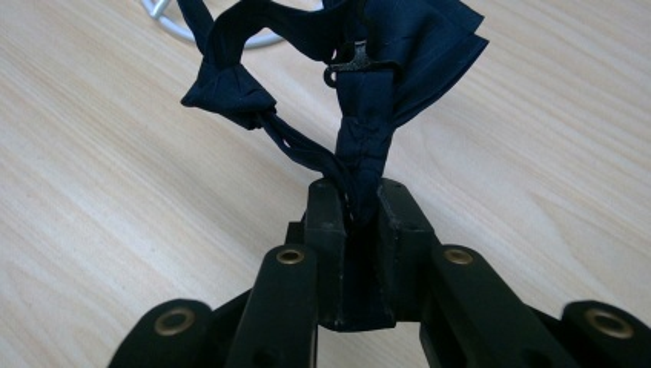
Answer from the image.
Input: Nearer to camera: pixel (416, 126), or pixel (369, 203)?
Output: Pixel (369, 203).
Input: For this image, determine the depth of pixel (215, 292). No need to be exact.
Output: About 16 centimetres.
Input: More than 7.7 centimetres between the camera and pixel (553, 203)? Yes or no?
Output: Yes.
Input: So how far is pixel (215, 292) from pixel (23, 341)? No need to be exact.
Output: About 9 centimetres.
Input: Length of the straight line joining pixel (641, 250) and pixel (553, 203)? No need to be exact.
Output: About 5 centimetres.
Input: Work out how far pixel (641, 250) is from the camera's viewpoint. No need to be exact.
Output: About 17 centimetres.
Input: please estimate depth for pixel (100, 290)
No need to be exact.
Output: About 16 centimetres.
